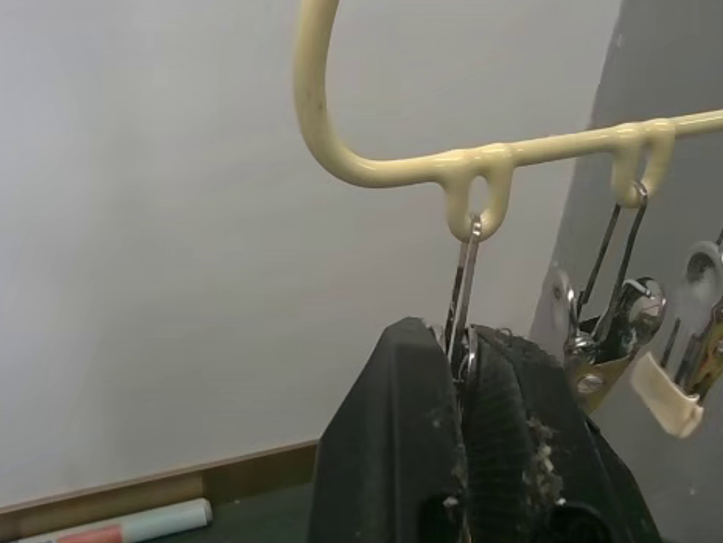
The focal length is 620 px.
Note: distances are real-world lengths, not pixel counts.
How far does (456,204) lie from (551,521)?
0.056 metres

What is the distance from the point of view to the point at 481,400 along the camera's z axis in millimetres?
81

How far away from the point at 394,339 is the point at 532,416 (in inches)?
0.90

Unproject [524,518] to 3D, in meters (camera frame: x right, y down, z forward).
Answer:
(0.017, 0.026, 0.063)

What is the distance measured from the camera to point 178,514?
3.142ft

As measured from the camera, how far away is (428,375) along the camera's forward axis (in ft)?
0.247

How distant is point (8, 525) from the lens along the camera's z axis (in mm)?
881

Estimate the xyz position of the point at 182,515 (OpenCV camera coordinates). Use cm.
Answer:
(-28.0, 38.2, 95.8)

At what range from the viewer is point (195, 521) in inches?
37.93

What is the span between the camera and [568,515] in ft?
0.199

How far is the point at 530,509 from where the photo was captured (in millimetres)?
62

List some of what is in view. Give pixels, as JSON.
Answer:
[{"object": "end clip", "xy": [464, 301]}]

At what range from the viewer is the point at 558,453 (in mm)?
66
